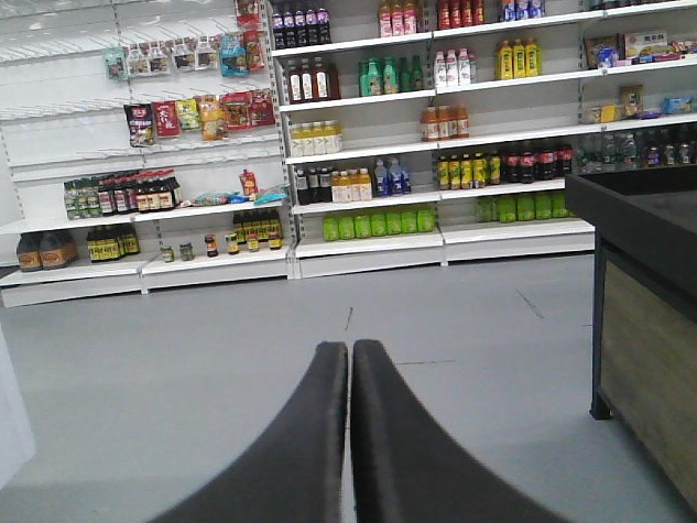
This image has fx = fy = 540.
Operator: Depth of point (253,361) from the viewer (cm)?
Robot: Depth: 224.0 centimetres.
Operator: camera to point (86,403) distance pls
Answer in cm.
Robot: It's roughly 206.8 centimetres from the lens.
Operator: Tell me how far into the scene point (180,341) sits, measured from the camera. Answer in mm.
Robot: It's about 2496 millimetres away.
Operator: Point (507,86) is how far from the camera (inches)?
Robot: 124.8 inches, roughly.
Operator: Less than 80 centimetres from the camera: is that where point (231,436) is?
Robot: no
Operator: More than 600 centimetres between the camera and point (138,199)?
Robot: no
